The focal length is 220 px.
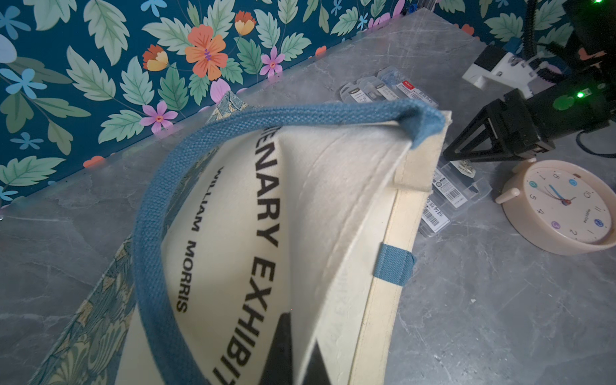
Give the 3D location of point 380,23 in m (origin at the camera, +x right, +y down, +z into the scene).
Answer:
(0.182, -0.401, 0.585)

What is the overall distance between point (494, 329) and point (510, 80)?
291mm

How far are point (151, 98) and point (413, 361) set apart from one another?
1.739 ft

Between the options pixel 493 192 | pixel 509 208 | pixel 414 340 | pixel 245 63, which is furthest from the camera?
pixel 245 63

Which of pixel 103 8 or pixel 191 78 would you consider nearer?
pixel 103 8

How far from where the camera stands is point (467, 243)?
1.088 feet

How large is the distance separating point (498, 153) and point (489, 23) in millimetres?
457

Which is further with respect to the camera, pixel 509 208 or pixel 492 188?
pixel 492 188

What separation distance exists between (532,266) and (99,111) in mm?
675

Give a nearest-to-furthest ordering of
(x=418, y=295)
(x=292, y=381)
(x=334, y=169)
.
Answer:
(x=292, y=381)
(x=334, y=169)
(x=418, y=295)

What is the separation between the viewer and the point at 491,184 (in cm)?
37.6

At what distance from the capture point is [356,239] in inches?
2.85

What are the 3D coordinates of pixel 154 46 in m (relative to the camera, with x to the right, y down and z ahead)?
(-0.233, -0.208, 0.334)

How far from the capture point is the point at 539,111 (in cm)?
26.7

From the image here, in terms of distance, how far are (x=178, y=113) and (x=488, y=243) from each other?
555 mm

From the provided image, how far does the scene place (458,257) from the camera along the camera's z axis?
32.2 cm

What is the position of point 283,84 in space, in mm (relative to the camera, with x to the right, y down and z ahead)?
(-52, -209, 467)

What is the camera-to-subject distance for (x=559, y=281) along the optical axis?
31.4cm

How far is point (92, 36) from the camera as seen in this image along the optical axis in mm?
287

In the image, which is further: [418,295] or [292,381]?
[418,295]

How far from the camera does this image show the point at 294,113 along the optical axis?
0.116 meters

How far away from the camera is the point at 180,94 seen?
0.402 meters

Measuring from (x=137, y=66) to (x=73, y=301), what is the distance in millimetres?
324
